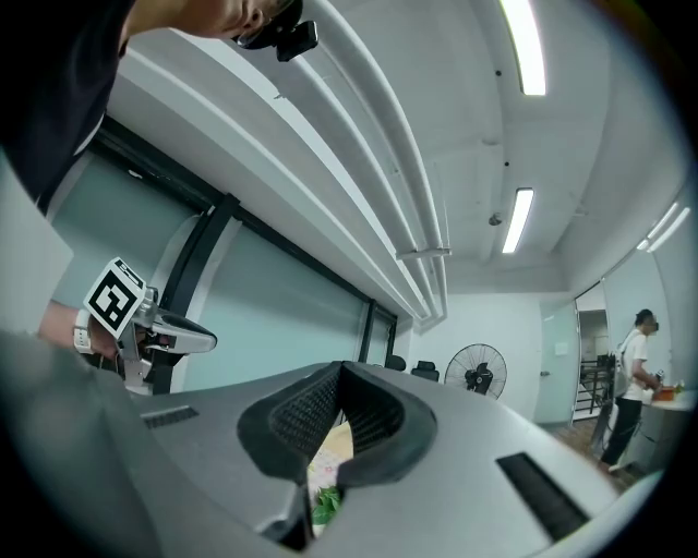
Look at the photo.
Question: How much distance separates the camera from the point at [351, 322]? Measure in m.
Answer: 1.65

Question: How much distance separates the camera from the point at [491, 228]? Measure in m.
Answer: 2.13

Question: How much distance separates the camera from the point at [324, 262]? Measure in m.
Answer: 1.20

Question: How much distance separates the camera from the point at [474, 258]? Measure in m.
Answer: 2.97

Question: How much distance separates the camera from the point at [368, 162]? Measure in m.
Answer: 0.65

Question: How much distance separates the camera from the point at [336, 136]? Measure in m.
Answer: 0.55

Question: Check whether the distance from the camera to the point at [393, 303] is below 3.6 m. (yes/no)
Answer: yes

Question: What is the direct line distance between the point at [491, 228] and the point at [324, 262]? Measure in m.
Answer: 2.76

